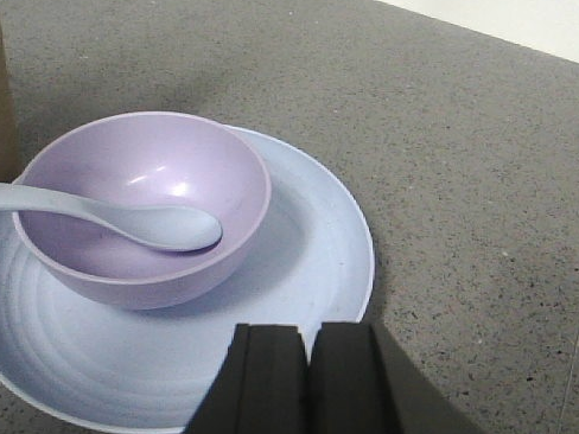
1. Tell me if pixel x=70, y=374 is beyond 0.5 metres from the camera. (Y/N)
N
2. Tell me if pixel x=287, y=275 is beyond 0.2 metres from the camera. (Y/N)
Y
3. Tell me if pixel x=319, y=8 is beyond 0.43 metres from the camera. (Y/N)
Y
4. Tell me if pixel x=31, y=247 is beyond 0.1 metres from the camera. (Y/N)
Y
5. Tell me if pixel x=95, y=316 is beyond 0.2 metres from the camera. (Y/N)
Y
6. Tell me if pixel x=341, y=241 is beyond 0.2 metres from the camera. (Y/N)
Y
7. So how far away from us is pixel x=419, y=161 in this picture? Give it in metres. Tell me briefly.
I'd say 0.448 metres.
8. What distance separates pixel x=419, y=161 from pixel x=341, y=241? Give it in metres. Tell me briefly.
approx 0.123 metres
